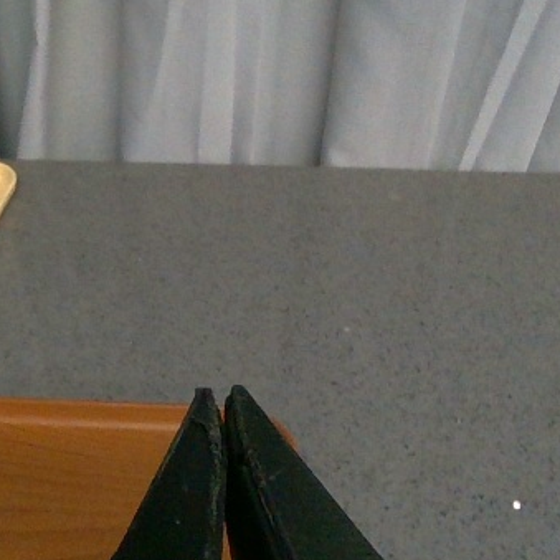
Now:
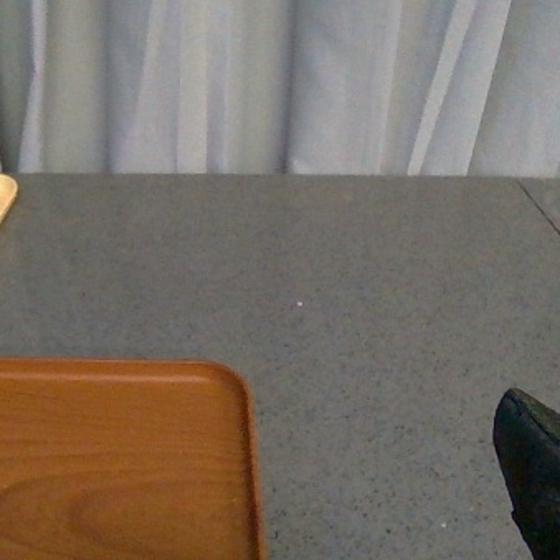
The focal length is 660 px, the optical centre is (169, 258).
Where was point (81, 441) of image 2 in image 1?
[92, 511]
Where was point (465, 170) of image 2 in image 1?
[525, 166]
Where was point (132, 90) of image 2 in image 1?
[150, 68]
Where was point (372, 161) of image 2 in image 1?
[421, 153]
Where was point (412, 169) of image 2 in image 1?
[465, 163]
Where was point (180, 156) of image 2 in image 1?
[202, 144]
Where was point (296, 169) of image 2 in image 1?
[333, 161]
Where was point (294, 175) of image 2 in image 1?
[332, 169]
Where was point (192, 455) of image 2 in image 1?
hidden
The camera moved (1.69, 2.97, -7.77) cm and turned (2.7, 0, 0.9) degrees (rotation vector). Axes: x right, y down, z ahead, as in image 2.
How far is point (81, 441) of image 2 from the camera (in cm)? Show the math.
In image 1: (92, 511)
Lens distortion: small
With the camera's turn undone = (92, 511) rotated by (-2.7, 0, -0.9) degrees = (95, 549)
Shift in y = 549 - 441 = 108 px
Pixels from centre = 549 - 258 = 291 px
Depth = (focal length * move down - pixels from centre * move ahead) / shift = (660 * 2.97 - 291 * (-7.77)) / 108 = (1960.2 - (-2261.07)) / 108 = 4221.27 / 108 = 39.1 cm
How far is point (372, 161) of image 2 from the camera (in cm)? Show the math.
In image 1: (421, 153)
Lens distortion: small
With the camera's turn undone = (421, 153) rotated by (-2.7, 0, -0.9) degrees = (418, 181)
Shift in x = 418 - 372 = 46 px
Pixels from centre = 418 - 169 = 249 px
Depth = (focal length * move right - pixels from centre * move ahead) / shift = (660 * 1.69 - 249 * (-7.77)) / 46 = (1115.4 - (-1934.73)) / 46 = 3050.13 / 46 = 66.3 cm
